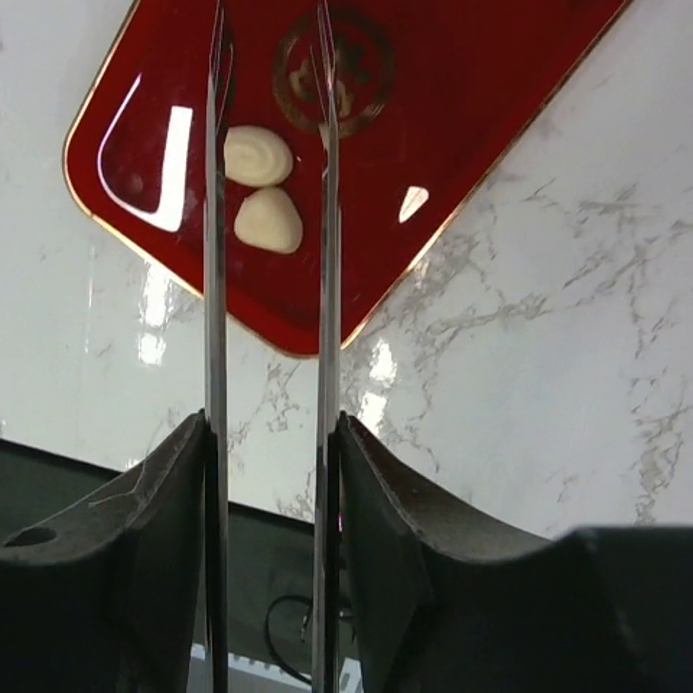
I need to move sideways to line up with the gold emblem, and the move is 41 millimetres right.
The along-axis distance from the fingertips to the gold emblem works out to 182 millimetres.
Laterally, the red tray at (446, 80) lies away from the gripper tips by 78 millimetres right.
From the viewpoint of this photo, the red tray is 249 millimetres away.
